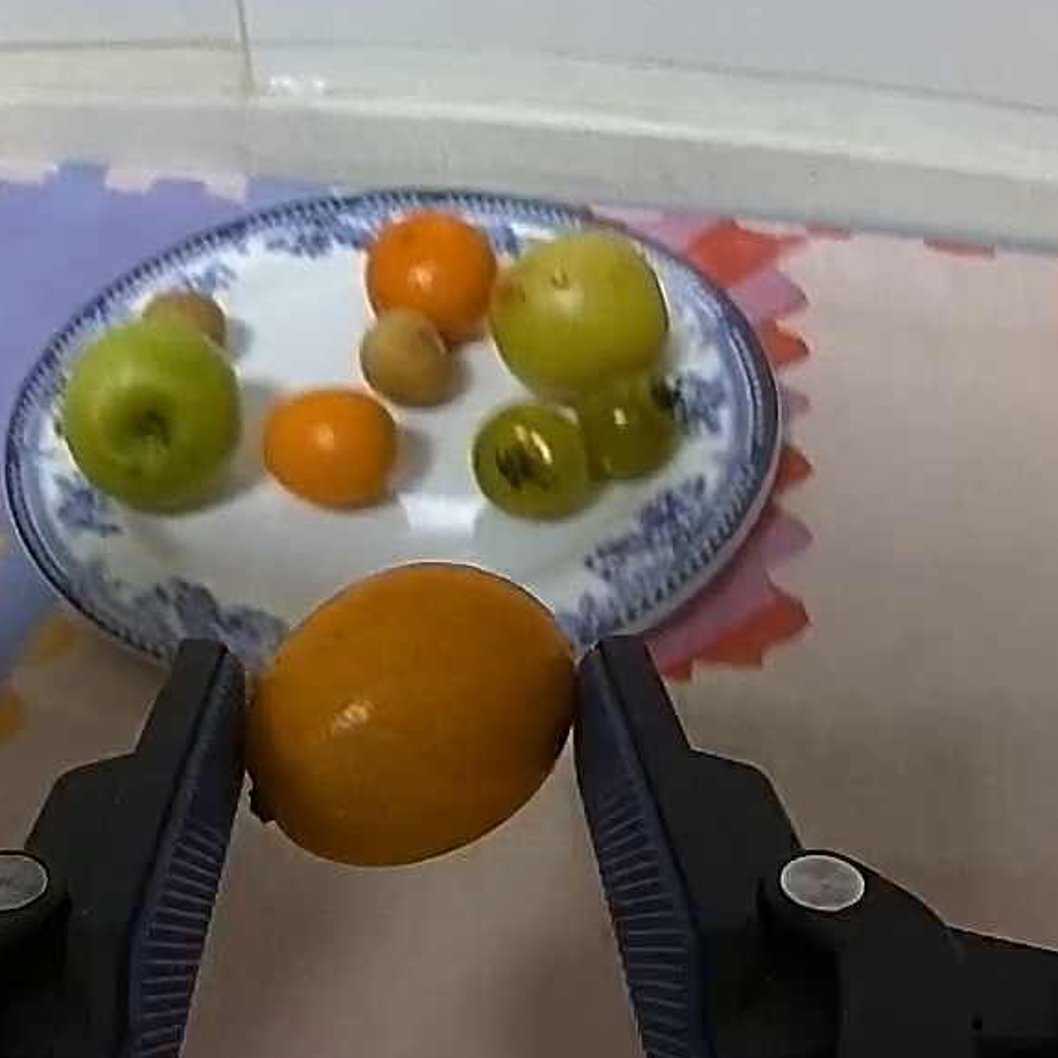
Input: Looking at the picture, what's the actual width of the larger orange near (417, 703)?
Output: ~3.6 centimetres
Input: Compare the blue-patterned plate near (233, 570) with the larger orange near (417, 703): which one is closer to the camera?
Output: The larger orange
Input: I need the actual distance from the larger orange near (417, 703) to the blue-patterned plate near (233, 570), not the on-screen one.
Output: ~17.7 centimetres
